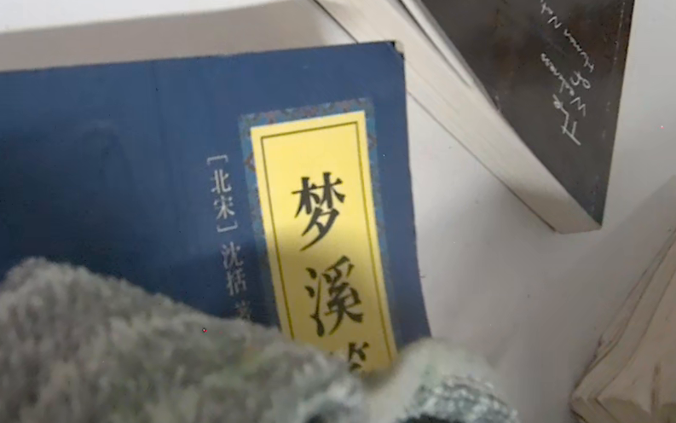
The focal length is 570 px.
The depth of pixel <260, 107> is 11.7 centimeters.
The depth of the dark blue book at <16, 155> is 8.6 centimeters.
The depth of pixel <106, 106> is 9.6 centimeters.
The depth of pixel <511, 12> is 18.6 centimeters.
